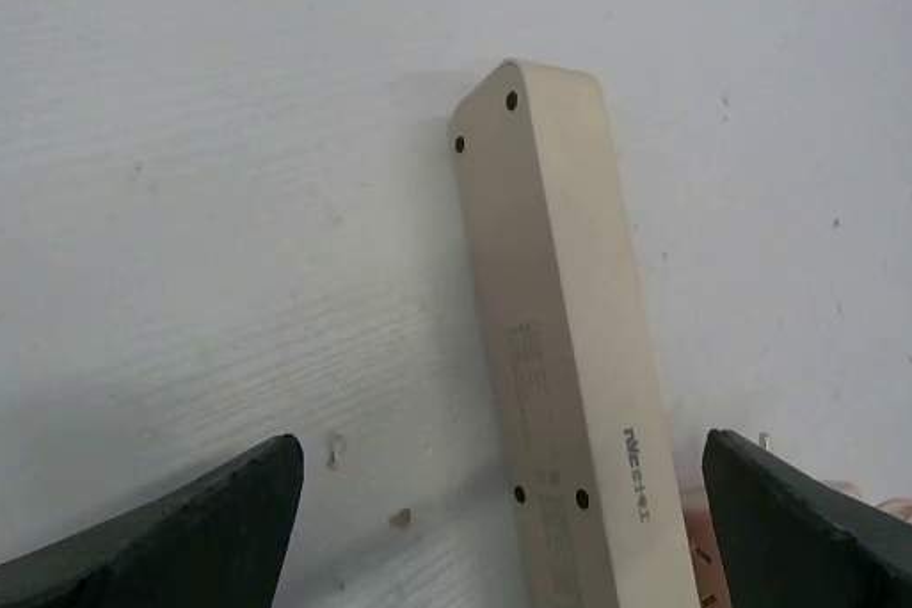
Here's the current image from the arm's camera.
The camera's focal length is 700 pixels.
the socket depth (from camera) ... 18.4 cm
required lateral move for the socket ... right
